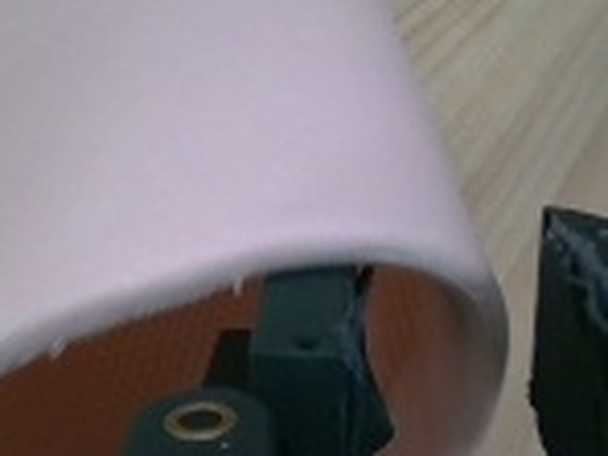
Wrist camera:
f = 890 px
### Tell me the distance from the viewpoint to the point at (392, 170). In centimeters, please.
Estimated at 9.0 centimeters.

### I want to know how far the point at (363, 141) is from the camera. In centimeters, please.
The camera is 9.1 centimeters from the point at (363, 141).

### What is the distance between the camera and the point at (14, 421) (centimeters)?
14.1 centimeters, roughly.

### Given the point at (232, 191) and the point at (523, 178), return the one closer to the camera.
The point at (232, 191), I think.

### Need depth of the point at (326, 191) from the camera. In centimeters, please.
Around 8.6 centimeters.

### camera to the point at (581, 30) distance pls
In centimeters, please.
Roughly 20.1 centimeters from the viewpoint.

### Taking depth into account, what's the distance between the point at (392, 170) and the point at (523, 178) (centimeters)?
Roughly 10.1 centimeters in a straight line.

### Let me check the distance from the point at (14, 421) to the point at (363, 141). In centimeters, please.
Just about 8.2 centimeters.

